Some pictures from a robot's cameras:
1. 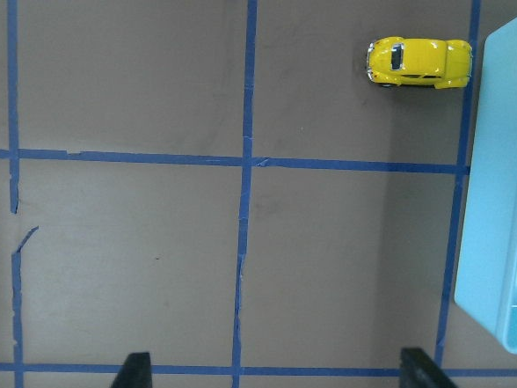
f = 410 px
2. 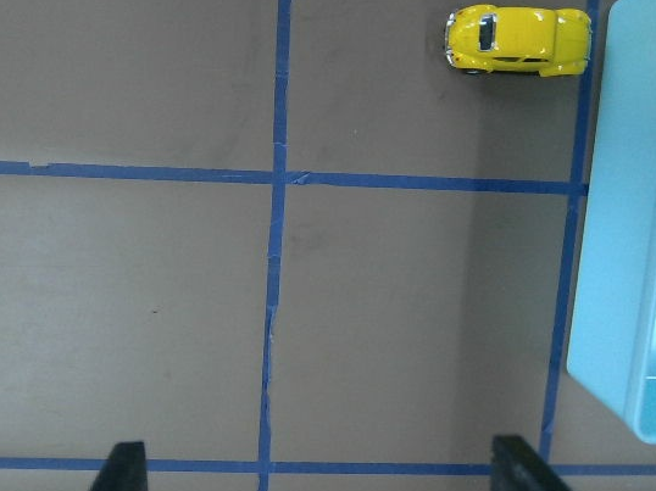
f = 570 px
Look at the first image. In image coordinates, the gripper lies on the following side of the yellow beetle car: left.
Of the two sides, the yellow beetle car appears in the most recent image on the right.
